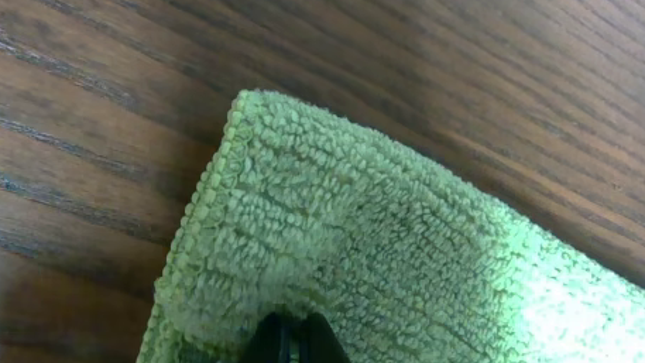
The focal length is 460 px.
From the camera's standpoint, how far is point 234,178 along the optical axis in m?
0.09

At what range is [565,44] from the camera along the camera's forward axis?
148 mm

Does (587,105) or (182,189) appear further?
(587,105)

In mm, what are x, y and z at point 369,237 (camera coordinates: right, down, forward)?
(10, 12, 99)

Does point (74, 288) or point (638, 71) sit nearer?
point (74, 288)

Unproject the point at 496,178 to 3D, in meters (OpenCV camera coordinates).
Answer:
(0.049, -0.001, 0.133)

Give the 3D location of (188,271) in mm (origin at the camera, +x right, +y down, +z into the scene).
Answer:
(-25, 17, 83)

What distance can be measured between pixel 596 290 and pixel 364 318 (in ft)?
0.23

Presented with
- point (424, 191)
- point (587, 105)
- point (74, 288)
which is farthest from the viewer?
point (587, 105)

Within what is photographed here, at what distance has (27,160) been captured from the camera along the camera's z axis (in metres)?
0.08

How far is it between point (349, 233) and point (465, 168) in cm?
4.7

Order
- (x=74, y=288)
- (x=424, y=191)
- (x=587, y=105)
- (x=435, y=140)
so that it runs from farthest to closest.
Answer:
(x=587, y=105)
(x=435, y=140)
(x=424, y=191)
(x=74, y=288)

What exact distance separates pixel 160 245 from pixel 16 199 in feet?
0.09

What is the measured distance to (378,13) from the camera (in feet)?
0.38

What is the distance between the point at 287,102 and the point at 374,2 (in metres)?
0.04

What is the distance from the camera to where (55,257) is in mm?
80

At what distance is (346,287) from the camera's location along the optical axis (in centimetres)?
9.9

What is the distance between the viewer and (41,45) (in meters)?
0.08

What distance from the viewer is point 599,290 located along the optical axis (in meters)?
0.13

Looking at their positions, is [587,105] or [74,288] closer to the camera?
[74,288]

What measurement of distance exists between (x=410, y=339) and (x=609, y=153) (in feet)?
0.34

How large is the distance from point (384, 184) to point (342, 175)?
0.40 inches

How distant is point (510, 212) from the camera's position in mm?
114
